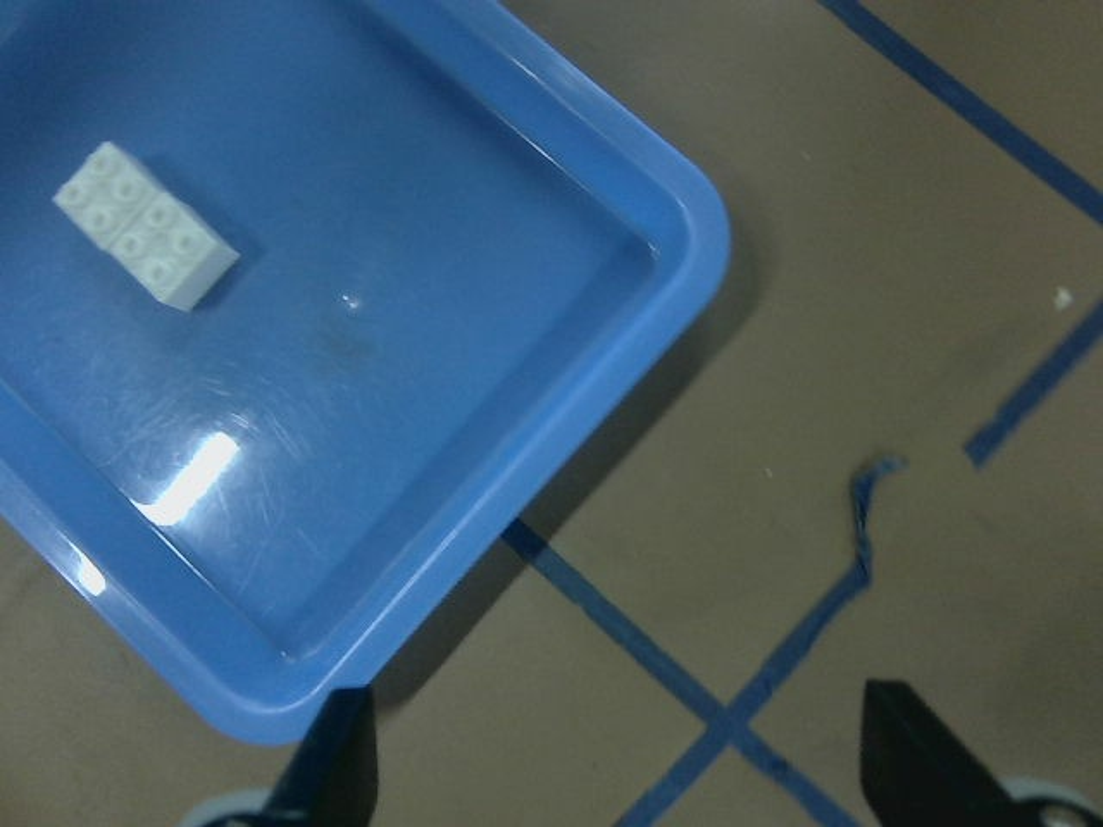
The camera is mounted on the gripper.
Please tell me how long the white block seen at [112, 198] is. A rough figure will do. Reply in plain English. I'd say 7 centimeters.
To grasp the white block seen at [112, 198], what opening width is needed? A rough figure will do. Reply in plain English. About 3 centimeters across.
